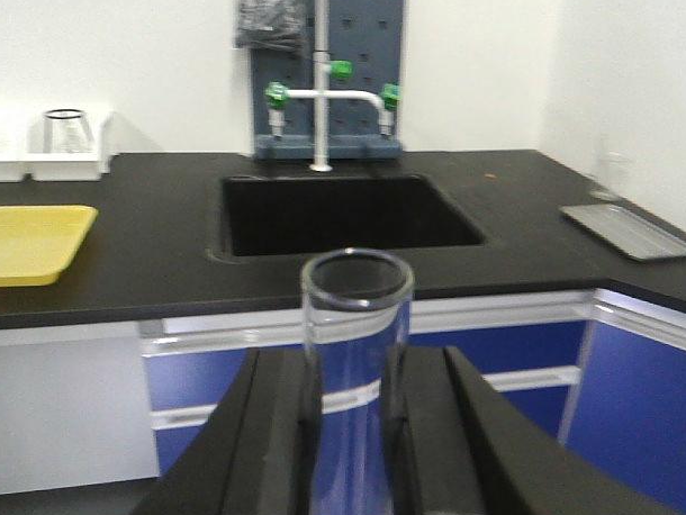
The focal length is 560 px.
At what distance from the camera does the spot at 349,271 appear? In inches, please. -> 4.3
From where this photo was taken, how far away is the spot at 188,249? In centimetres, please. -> 97.2
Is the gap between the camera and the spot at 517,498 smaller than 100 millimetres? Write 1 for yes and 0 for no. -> 1
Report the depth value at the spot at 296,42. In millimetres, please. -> 1315
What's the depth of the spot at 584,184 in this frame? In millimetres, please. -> 1394
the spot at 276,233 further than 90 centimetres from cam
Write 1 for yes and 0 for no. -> 1
